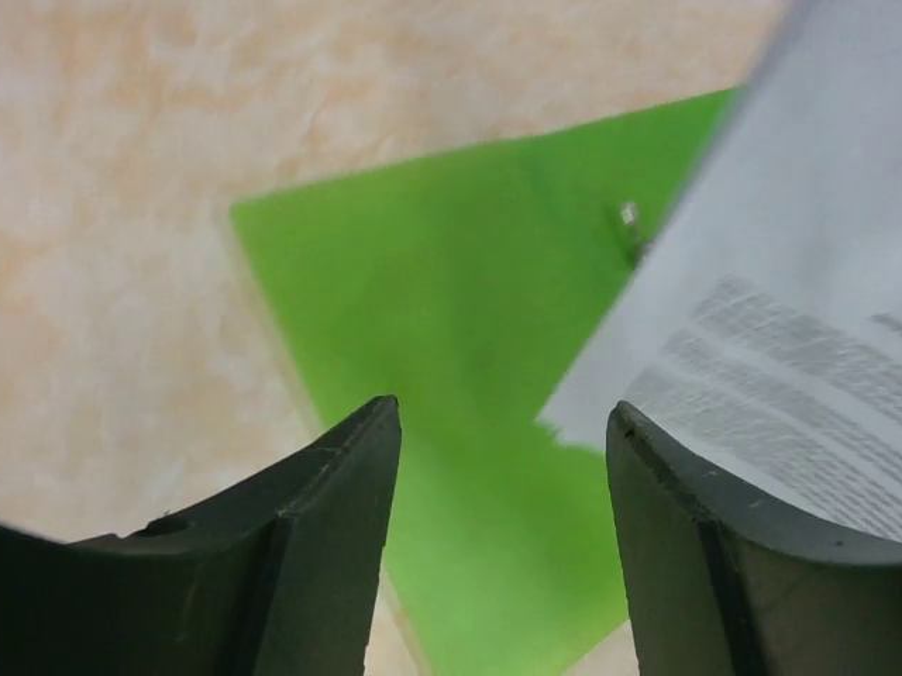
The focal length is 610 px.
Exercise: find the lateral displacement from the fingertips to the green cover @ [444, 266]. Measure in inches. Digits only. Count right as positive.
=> -1.4
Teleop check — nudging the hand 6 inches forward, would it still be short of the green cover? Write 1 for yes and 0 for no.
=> 1
